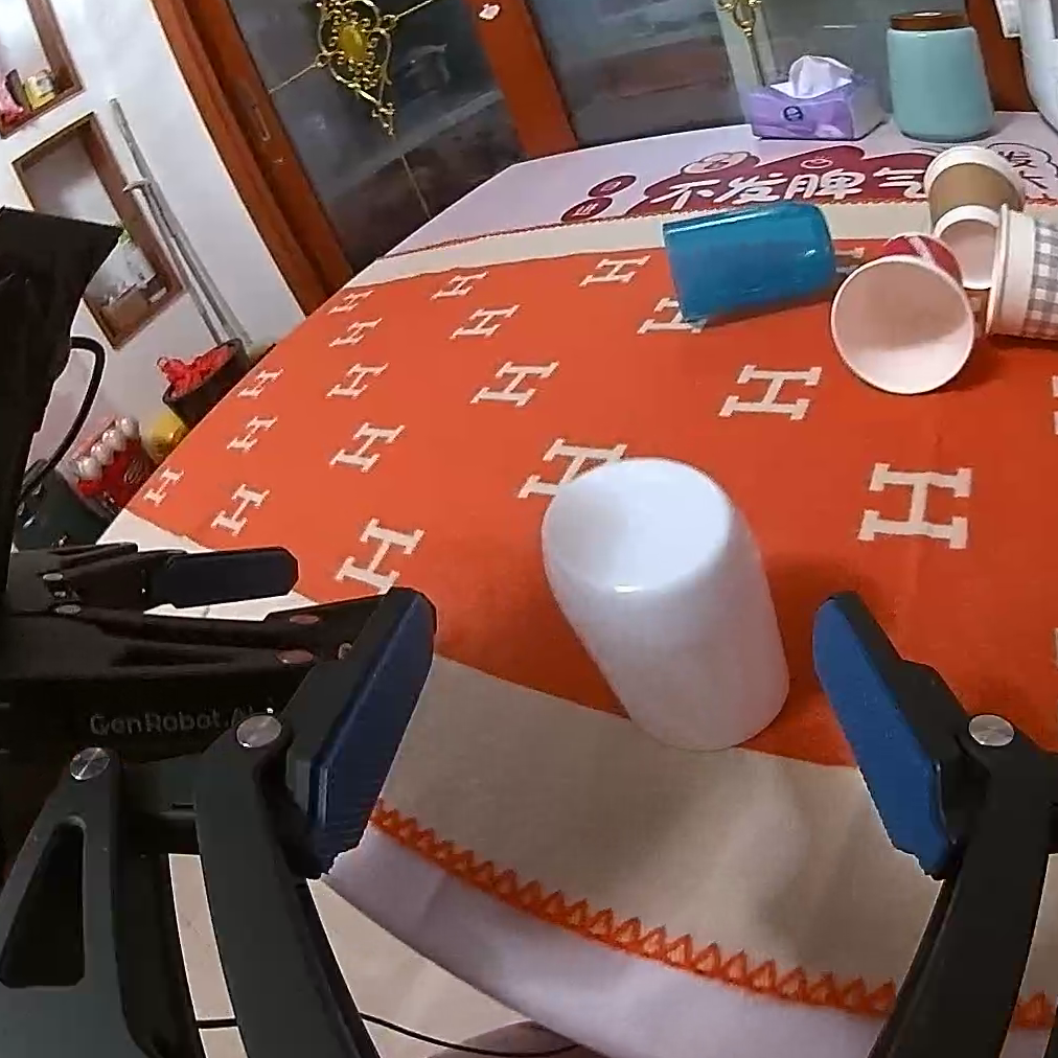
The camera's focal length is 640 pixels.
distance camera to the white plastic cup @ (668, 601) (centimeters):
17.3
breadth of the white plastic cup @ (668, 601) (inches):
2.4
